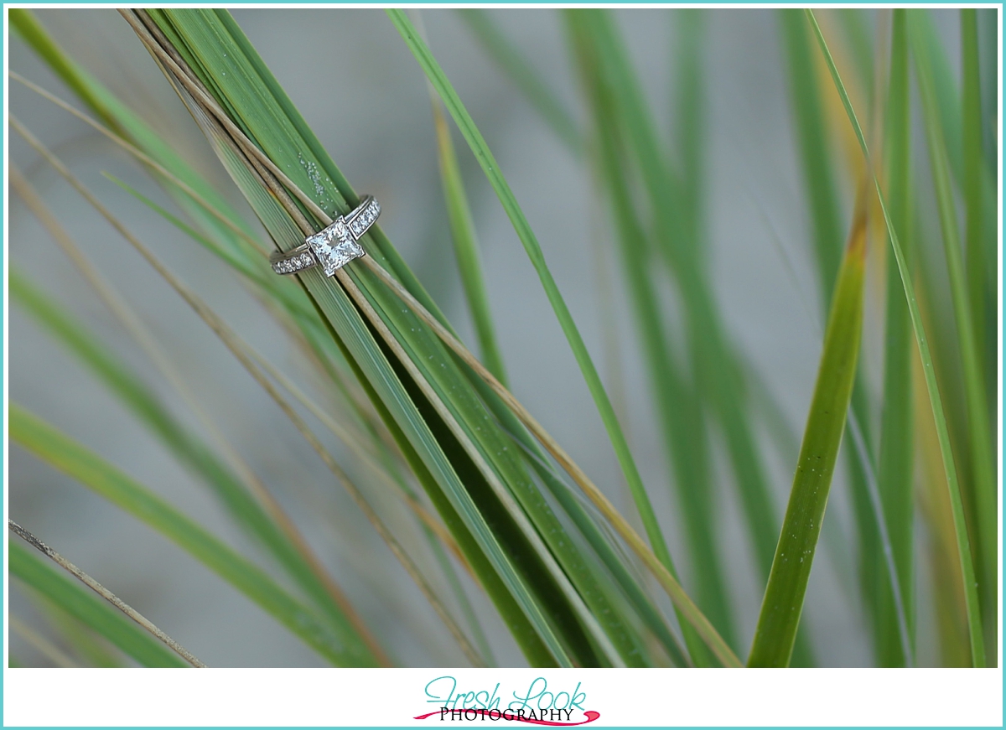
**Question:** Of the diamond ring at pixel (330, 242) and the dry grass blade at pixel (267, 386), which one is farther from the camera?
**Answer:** Farther: the dry grass blade

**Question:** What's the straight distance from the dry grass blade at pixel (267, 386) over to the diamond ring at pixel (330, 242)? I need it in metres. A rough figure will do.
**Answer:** It comes to 0.05 meters.

